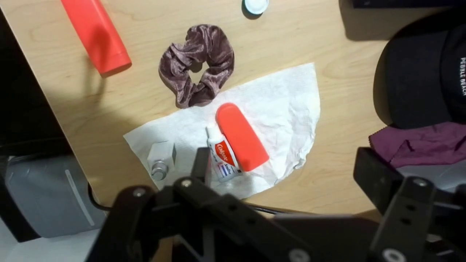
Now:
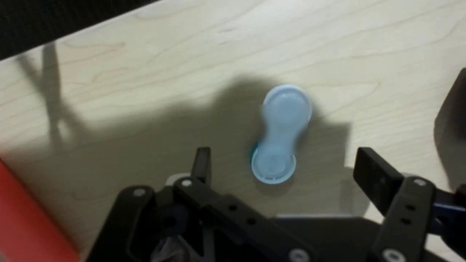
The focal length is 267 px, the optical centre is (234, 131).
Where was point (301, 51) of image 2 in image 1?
out of view
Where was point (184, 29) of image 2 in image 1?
out of view
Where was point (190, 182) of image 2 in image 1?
on the gripper
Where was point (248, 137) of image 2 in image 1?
out of view
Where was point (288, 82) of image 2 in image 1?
out of view
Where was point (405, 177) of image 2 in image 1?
on the gripper
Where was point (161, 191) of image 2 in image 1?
on the gripper
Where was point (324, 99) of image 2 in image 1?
out of view
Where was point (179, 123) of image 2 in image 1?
out of view
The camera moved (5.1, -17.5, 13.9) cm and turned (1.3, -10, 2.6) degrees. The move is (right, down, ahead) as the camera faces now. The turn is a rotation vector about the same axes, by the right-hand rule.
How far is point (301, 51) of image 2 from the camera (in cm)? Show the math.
In image 1: out of view, so can't triangulate
Depth by eye ≈ 16.8 cm
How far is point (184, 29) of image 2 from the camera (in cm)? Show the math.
In image 1: out of view, so can't triangulate
Depth by eye ≈ 16.4 cm
